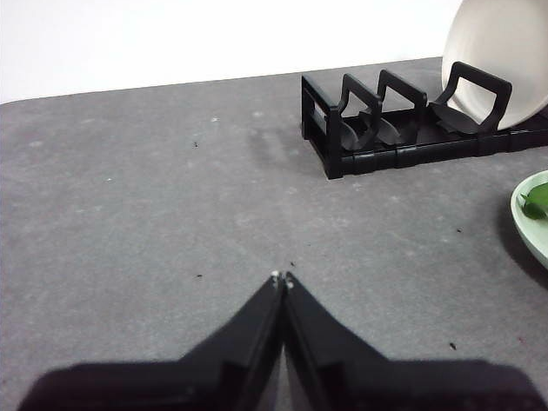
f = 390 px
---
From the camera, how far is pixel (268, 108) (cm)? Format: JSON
{"result_cm": 61}
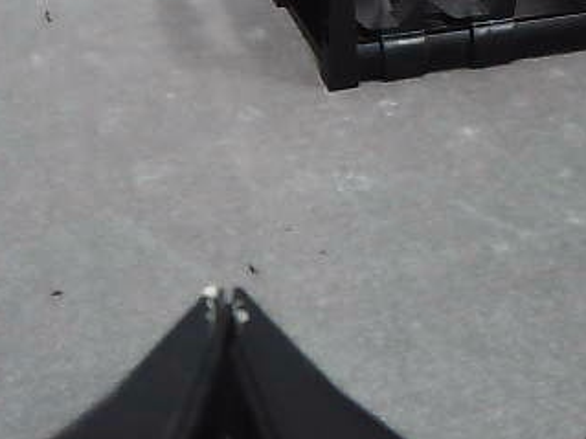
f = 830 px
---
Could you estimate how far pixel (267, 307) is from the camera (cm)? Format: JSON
{"result_cm": 30}
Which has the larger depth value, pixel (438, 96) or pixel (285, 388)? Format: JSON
{"result": "pixel (438, 96)"}
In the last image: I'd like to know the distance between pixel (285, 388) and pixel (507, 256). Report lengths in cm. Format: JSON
{"result_cm": 24}
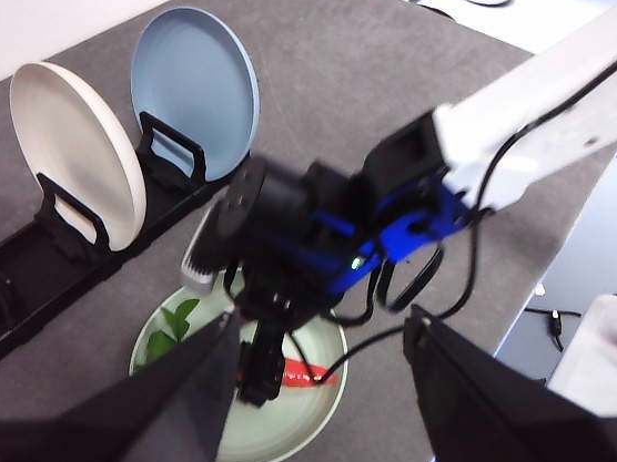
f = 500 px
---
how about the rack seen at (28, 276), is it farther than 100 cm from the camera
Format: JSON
{"result": false}
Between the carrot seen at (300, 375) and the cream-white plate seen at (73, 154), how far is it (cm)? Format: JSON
{"result_cm": 34}
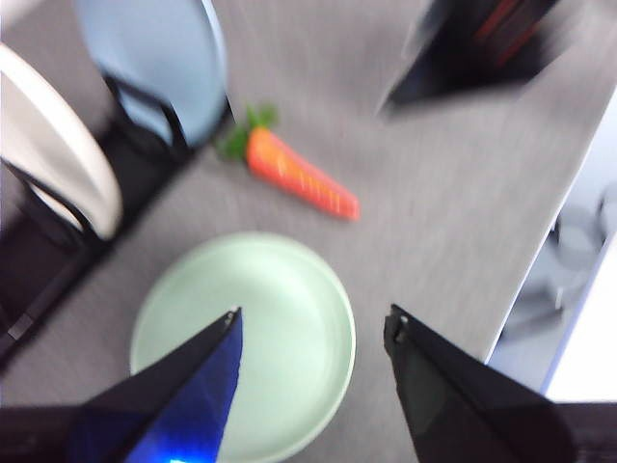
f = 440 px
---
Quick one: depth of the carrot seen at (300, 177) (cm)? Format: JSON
{"result_cm": 44}
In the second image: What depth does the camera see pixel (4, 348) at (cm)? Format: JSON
{"result_cm": 29}
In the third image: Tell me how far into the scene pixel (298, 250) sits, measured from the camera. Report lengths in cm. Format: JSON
{"result_cm": 32}
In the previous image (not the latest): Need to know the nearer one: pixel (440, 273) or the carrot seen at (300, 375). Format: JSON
{"result": "carrot seen at (300, 375)"}
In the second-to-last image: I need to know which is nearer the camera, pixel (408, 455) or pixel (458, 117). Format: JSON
{"result": "pixel (458, 117)"}
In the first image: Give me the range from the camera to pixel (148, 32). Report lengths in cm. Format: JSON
{"result_cm": 69}
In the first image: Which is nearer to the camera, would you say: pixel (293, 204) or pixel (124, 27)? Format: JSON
{"result": "pixel (293, 204)"}
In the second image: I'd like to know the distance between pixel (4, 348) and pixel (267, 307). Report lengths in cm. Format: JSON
{"result_cm": 9}
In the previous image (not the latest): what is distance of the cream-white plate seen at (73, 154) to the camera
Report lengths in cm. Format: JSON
{"result_cm": 56}
